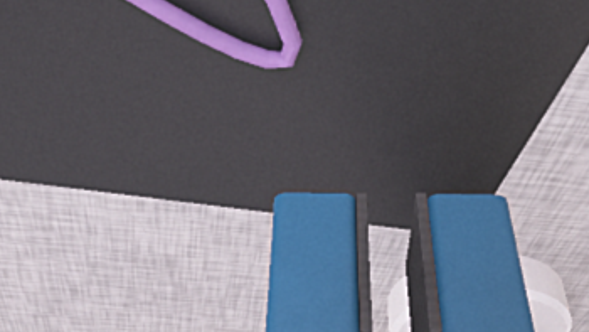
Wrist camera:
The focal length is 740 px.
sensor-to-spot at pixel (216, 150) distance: 0.297 meters
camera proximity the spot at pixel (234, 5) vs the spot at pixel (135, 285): The spot at pixel (234, 5)
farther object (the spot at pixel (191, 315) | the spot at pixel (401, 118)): The spot at pixel (191, 315)
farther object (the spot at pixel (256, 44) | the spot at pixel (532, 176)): The spot at pixel (532, 176)
